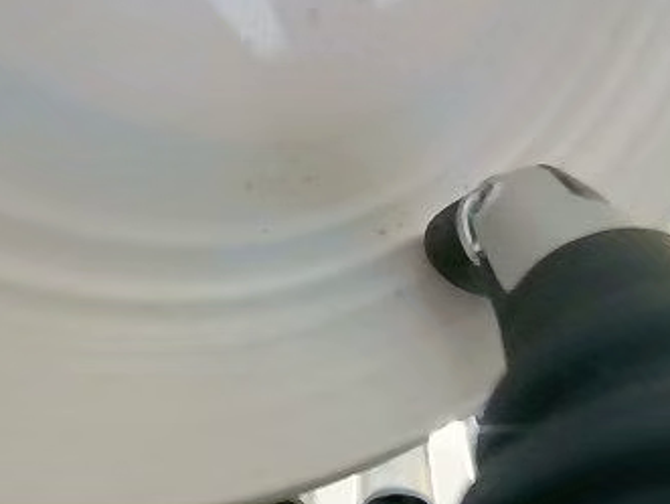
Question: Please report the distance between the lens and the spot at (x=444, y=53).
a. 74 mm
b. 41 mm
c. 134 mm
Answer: c. 134 mm

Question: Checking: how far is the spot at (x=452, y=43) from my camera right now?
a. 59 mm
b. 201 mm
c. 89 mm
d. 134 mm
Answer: d. 134 mm

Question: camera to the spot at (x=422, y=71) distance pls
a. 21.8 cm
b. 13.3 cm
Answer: b. 13.3 cm

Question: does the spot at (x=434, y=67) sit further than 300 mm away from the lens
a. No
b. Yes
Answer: a. No

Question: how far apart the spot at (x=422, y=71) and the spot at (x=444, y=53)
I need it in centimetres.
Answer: 0.6 cm

